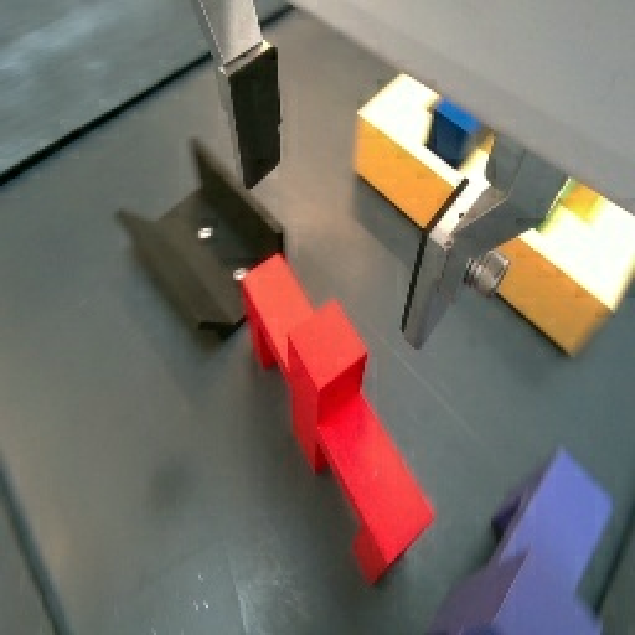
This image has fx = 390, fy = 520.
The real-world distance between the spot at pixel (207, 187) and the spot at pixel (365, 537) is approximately 27.2 cm.
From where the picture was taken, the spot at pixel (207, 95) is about 45.4 cm away.
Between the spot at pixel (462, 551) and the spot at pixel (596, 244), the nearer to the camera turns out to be the spot at pixel (462, 551).
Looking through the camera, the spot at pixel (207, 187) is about 36.5 cm away.
